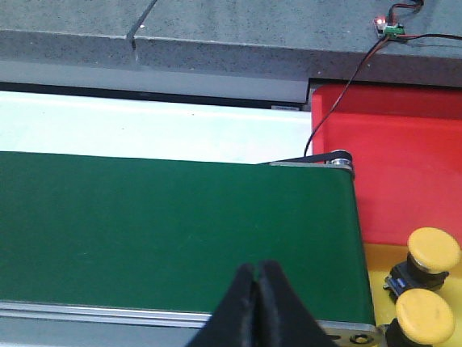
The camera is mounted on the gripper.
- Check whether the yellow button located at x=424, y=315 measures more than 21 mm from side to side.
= Yes
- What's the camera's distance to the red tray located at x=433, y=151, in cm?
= 48.7
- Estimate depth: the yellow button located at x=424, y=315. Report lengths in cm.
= 26.4
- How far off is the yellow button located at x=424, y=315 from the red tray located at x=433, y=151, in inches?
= 10.9
